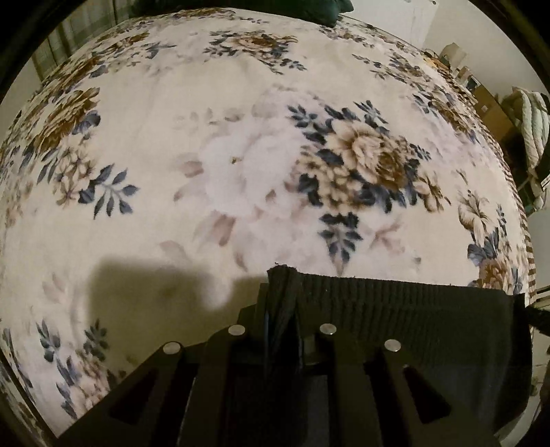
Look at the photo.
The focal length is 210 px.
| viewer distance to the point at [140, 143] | 16.9cm |
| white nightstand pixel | not in this picture |
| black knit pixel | [394, 309] |
